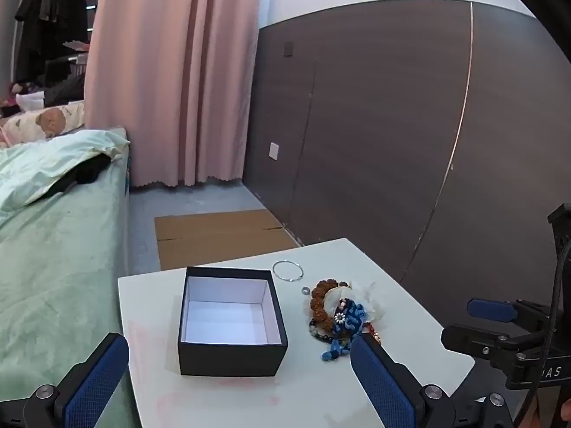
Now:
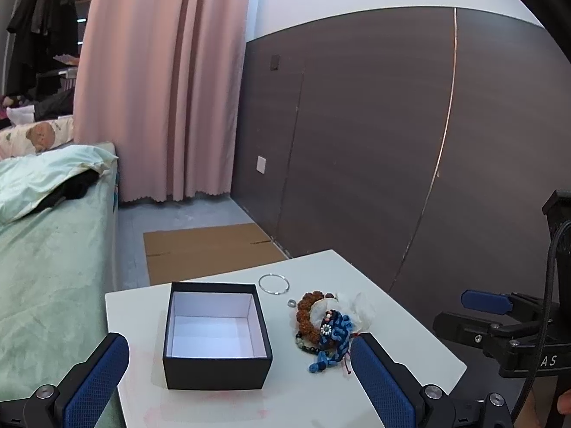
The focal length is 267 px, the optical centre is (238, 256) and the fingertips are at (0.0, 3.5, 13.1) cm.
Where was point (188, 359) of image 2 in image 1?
[203, 345]
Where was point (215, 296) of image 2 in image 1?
[230, 281]
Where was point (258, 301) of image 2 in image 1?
[273, 287]
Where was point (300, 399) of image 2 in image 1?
[313, 388]
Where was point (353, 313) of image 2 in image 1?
[366, 303]
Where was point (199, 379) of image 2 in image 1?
[213, 365]
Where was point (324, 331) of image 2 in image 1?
[337, 319]
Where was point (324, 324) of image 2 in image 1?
[338, 312]
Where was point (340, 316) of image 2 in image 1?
[353, 305]
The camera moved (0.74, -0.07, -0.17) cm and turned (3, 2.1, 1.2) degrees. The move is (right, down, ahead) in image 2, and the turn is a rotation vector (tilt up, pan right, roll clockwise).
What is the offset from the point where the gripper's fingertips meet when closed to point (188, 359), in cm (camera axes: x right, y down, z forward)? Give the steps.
In image 1: (203, 345)
Lens distortion: small
Without the rotation = (203, 345) rotated by (-3, -2.1, -1.2) degrees = (194, 362)
Disparity in x = 194 - 188 = 6 px, too small to triangulate
Depth: about 22.2 cm
Right of the camera: about -4.4 cm
Down from the camera: about 9.1 cm
From the fingertips = (right, down, depth) - fingertips = (-4.4, 9.1, 22.2) - (0.0, 3.5, 13.1) = (-4.4, 5.6, 9.1) cm
Between the fingers? no
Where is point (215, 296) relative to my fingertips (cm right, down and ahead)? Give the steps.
In image 1: (230, 281)
Lens distortion: small
Without the rotation = (230, 281) rotated by (-3, -2.1, -1.2) degrees = (221, 296)
Disparity in x = 221 - 215 = 6 px, too small to triangulate
Depth: about 32.6 cm
Right of the camera = (x - centre x) * depth / focal length = (215 - 238) * 32.6 / 267 = -2.8 cm
Down from the camera = (y - centre y) * depth / focal length = (296 - 256) * 32.6 / 267 = 4.9 cm
From the fingertips = (right, down, depth) - fingertips = (-2.8, 4.9, 32.6) - (0.0, 3.5, 13.1) = (-2.8, 1.4, 19.5) cm
Between the fingers? no
